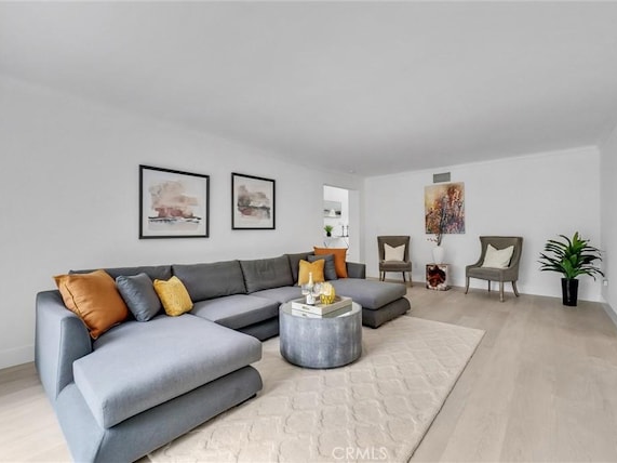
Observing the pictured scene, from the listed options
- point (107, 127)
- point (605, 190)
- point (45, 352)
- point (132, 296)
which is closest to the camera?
point (45, 352)

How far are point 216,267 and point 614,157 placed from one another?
5.08 metres

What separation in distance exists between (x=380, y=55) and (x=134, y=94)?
7.48 ft

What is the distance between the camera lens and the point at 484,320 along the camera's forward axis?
3.67 meters

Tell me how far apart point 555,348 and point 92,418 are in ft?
12.0

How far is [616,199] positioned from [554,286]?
1868mm

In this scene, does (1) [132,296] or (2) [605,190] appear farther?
(2) [605,190]

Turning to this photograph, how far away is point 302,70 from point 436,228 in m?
4.75

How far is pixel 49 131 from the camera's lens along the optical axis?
9.30ft

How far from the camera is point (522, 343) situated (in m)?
2.94

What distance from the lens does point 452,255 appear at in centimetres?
592

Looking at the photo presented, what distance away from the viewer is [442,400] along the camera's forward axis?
1.99 meters

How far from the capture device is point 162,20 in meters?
1.86

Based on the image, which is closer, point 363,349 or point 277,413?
point 277,413

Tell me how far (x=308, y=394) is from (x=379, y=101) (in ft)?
8.76

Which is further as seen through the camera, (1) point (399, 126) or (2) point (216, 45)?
(1) point (399, 126)

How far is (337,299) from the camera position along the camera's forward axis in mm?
2881

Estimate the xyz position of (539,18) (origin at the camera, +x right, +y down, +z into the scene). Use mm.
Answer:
(1414, -1295, 1784)

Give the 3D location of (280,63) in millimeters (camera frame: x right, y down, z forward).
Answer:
(-209, -1280, 2294)

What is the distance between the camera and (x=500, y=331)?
10.8 feet

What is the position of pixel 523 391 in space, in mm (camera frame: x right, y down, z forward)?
(1542, 1141, 2095)

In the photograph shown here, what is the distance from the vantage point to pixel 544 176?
492 cm

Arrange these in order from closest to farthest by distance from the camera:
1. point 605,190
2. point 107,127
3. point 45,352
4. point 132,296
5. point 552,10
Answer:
point 552,10 < point 45,352 < point 132,296 < point 107,127 < point 605,190
